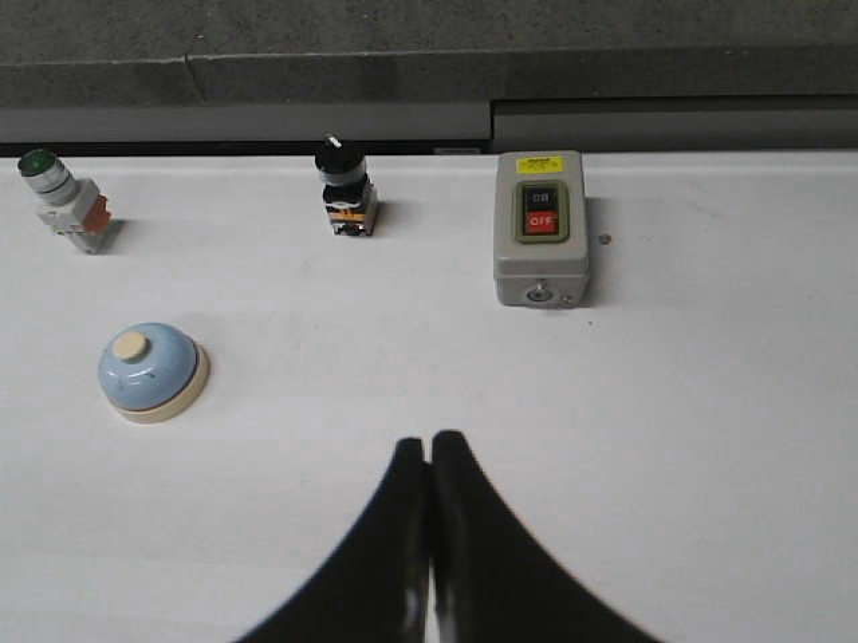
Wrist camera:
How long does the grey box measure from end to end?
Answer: approximately 0.107 meters
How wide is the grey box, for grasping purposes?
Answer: approximately 0.056 meters
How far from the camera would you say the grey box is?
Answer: approximately 0.401 meters
